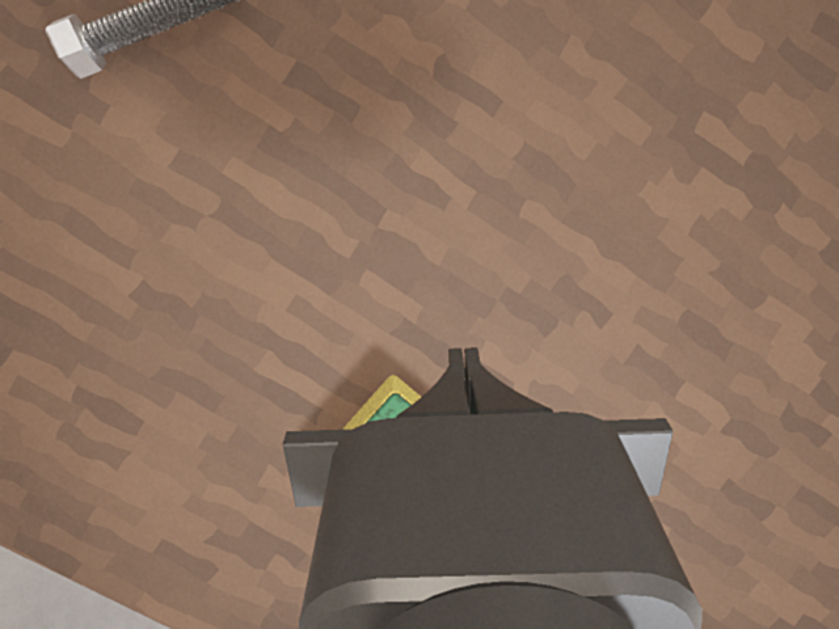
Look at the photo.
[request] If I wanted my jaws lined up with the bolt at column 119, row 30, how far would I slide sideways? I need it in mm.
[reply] Roughly 165 mm left for the bolt at column 119, row 30.
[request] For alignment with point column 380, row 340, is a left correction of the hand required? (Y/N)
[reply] Y.
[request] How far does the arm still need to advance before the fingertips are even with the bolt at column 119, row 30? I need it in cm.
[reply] Estimated 15.0 cm.
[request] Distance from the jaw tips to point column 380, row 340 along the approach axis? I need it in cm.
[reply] Around 12.5 cm to go.
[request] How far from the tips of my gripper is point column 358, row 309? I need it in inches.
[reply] Roughly 5.8 in.
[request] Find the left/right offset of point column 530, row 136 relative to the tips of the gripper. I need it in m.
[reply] Around 0.048 m right.
